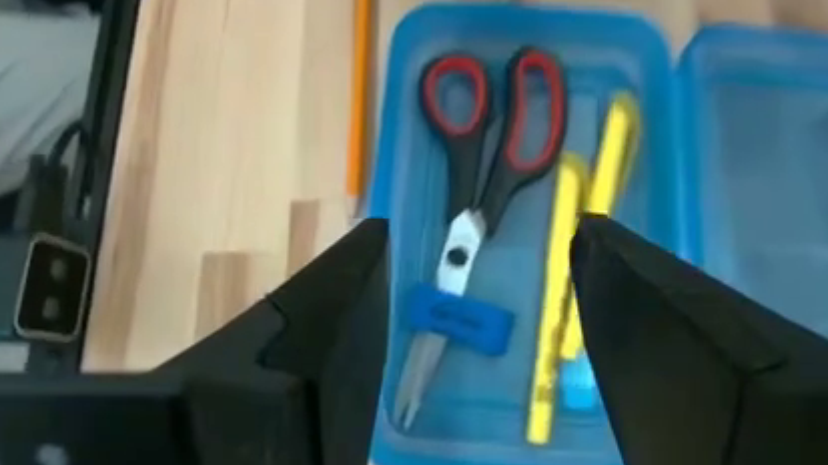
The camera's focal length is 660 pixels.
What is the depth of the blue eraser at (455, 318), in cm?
30.3
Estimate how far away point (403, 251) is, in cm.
32.2
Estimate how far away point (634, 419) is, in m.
0.082
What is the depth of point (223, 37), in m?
0.375
